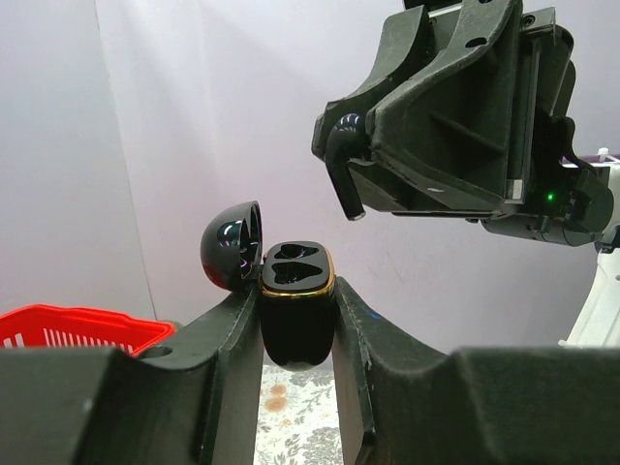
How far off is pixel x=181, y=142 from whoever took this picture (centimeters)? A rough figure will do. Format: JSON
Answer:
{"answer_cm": 79}
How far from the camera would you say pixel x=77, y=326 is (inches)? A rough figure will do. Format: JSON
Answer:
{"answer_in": 21}
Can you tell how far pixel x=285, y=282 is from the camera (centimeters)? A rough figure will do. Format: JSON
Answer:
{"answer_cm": 12}
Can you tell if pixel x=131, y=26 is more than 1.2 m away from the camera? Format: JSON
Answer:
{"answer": false}
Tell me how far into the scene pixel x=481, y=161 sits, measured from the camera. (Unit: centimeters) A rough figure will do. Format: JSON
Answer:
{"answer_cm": 15}
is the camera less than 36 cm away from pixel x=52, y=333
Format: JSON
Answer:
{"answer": false}
